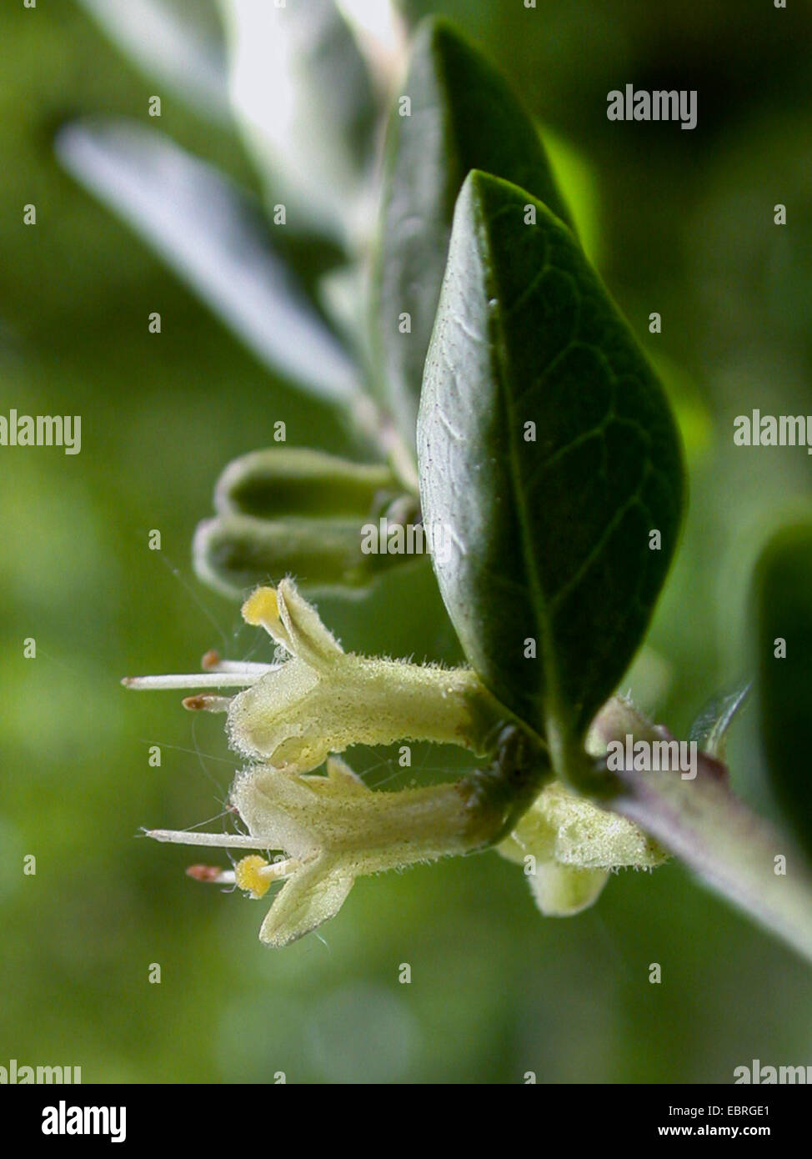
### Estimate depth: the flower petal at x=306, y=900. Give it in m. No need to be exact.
~0.07 m

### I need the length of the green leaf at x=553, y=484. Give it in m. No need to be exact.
~0.02 m

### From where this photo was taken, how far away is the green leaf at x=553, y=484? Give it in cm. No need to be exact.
~6 cm

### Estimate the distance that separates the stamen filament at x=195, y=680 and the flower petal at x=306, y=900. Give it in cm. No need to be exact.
~1 cm

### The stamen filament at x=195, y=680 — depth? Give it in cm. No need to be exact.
~7 cm

